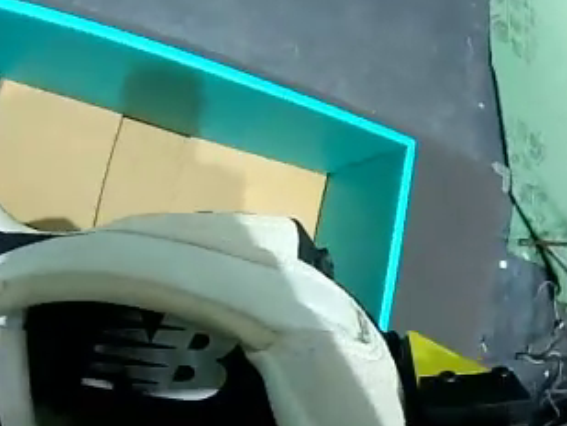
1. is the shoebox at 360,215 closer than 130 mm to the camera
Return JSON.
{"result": false}
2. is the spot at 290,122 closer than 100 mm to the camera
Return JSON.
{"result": false}
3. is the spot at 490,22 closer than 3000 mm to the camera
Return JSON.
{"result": true}
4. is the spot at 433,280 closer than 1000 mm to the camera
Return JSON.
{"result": true}
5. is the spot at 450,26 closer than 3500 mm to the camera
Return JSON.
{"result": true}
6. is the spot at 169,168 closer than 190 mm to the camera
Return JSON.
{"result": false}
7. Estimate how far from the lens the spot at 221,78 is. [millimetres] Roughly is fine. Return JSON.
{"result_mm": 227}
